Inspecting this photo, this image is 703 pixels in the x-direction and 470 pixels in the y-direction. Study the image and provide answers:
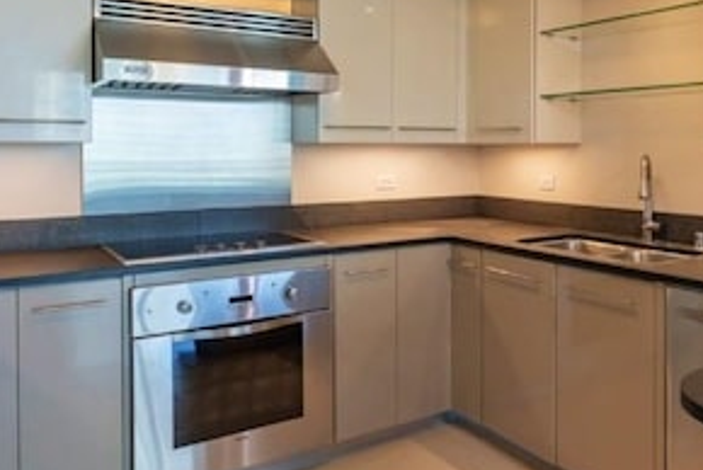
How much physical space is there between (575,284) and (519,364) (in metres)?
0.48

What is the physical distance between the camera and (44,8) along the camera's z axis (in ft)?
8.59

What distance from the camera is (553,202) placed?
11.1 ft

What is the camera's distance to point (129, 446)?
2.61m

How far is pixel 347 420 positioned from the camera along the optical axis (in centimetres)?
296

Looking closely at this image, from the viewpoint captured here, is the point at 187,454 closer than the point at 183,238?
Yes

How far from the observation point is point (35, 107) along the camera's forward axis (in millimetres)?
2654

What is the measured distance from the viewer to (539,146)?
3428mm

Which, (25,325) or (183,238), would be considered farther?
(183,238)

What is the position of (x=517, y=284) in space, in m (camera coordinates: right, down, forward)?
(0.69, 0.20, 2.73)

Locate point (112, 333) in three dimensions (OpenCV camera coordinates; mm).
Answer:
(-772, 321, 2542)

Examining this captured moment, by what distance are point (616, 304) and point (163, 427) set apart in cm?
166

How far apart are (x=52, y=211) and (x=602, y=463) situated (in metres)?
2.32

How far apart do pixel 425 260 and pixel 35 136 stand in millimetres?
1563

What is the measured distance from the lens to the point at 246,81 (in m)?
2.80

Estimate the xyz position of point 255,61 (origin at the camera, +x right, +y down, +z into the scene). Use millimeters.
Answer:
(-361, -705, 2827)

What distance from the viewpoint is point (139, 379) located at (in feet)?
8.49

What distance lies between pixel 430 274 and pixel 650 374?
45.8 inches

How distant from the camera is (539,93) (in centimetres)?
305

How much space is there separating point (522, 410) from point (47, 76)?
2.18 meters
